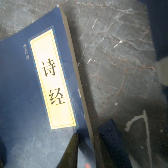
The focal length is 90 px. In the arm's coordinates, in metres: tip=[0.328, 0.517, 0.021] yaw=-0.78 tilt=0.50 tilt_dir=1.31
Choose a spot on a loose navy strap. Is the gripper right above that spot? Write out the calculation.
Loose navy strap: pixel (110, 138)
Spot straight below the gripper: (86, 137)
Gap right in the picture: about 0.023 m
Gap up in the picture: about 0.002 m
Picture right, in the arm's axes = (cos(yaw), sin(yaw)) = (cos(-0.78), sin(-0.78)) = (0.711, -0.703)
Picture up, in the arm's axes = (-sin(yaw), cos(yaw)) = (0.703, 0.711)
Move = gap right * picture right + gap up * picture up = 0.023 * (0.711, -0.703) + 0.002 * (0.703, 0.711) = (0.018, -0.015) m
Target = tip + move = (0.328, 0.517) + (0.018, -0.015) = (0.346, 0.502) m
Length of the move = sqrt(0.018^2 + (-0.015)^2) = 0.023 m
Lined up (within 0.02 m)? 0.023 >= 0.02, so no
